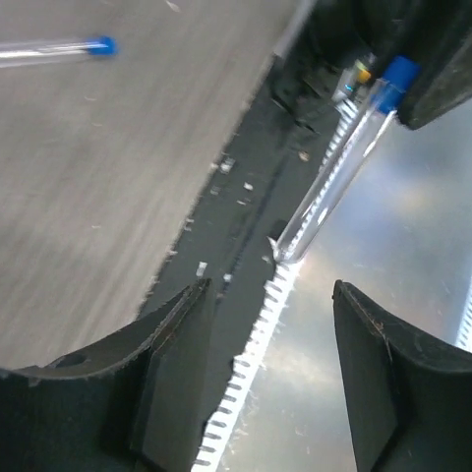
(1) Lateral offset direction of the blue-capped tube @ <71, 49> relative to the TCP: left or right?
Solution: The answer is left.
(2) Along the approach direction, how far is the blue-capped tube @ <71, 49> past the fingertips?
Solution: Approximately 19.5 cm.
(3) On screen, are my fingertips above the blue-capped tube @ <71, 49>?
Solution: No.
